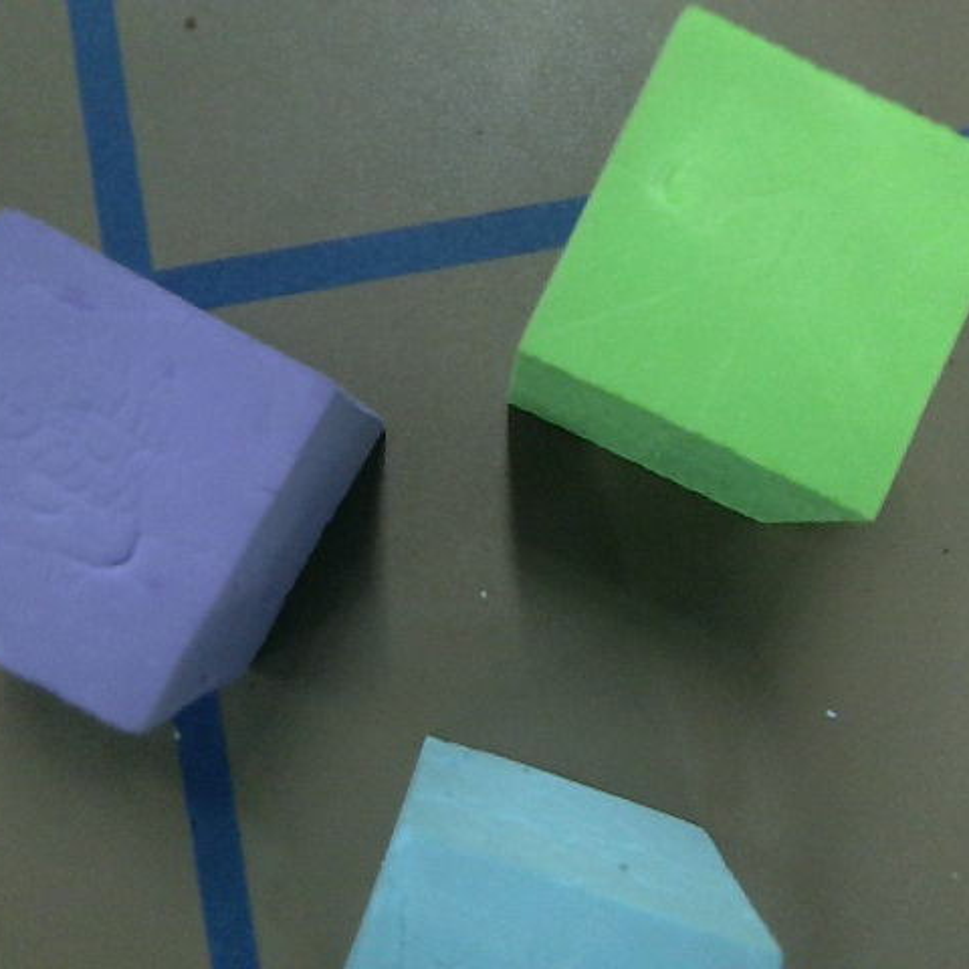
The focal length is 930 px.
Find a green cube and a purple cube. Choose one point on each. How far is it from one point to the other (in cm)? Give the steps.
Green cube: pixel (756, 303), depth ≈ 14.1 cm
Purple cube: pixel (114, 475), depth ≈ 13.9 cm
Gap across the image ≈ 10.0 cm
Depth gap = 14.1 - 13.9 = 0.2 cm
Distance = √(gap across the image² + depth gap²) = √(10.0² + 0.2²) = 10.0 cm
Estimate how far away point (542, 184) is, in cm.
20.2
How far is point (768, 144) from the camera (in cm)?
14.2
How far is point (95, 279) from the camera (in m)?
0.141
